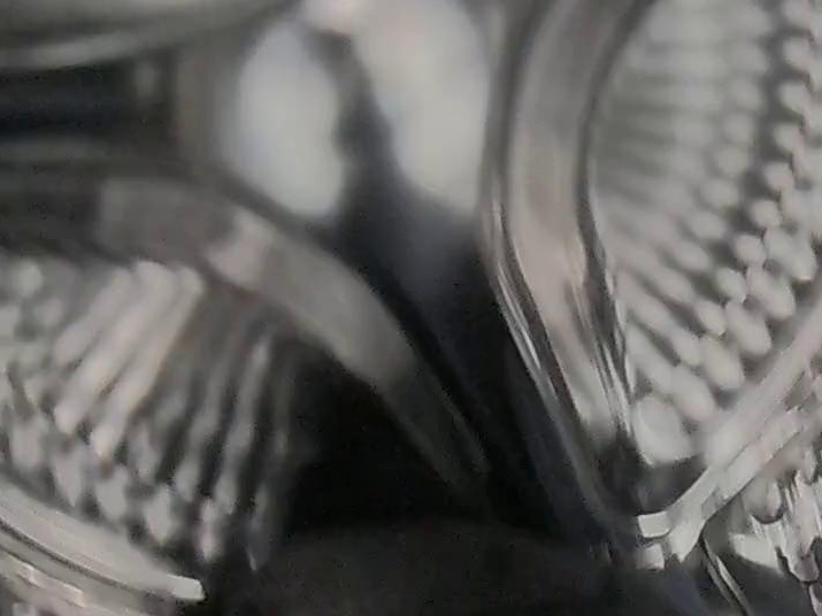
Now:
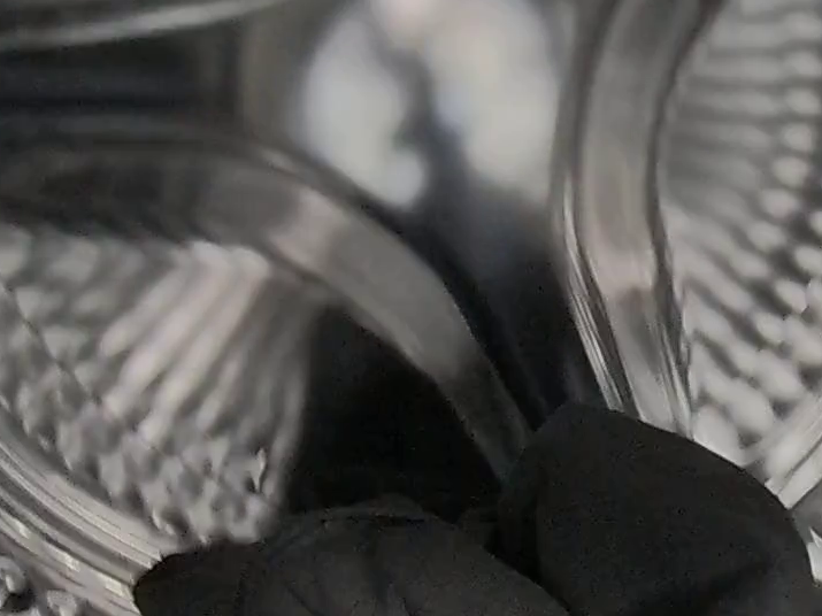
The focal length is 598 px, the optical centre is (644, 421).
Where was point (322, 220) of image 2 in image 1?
[257, 238]
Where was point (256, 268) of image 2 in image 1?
[196, 285]
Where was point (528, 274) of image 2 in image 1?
[459, 278]
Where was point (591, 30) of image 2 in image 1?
[520, 33]
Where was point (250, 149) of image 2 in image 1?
[184, 172]
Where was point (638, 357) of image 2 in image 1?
[575, 349]
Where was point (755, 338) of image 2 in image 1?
[697, 327]
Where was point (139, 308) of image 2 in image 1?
[85, 322]
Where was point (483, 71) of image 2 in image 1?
[415, 79]
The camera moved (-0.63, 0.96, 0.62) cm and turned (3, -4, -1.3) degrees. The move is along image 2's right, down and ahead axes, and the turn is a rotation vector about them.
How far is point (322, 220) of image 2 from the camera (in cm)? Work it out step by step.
Same point in image 1: (257, 238)
Lens distortion: too large to triangulate
Depth ≈ 16.4 cm
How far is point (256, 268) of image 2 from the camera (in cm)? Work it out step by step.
Same point in image 1: (196, 285)
Lens distortion: too large to triangulate
Depth ≈ 16.9 cm
